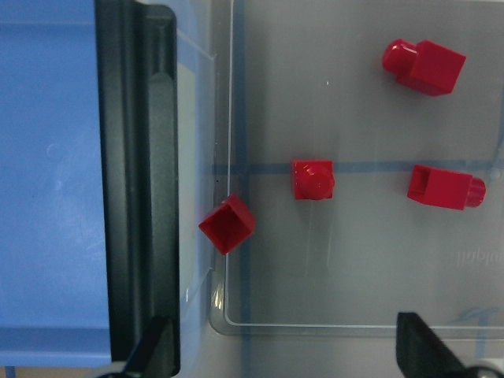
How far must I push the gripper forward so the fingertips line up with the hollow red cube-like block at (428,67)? Approximately 14.9 cm.
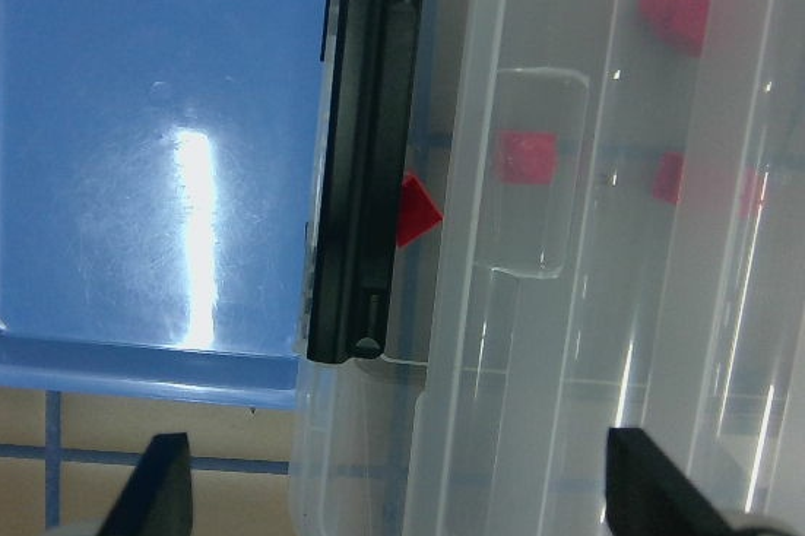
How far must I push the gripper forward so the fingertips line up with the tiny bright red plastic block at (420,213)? Approximately 23.3 cm.
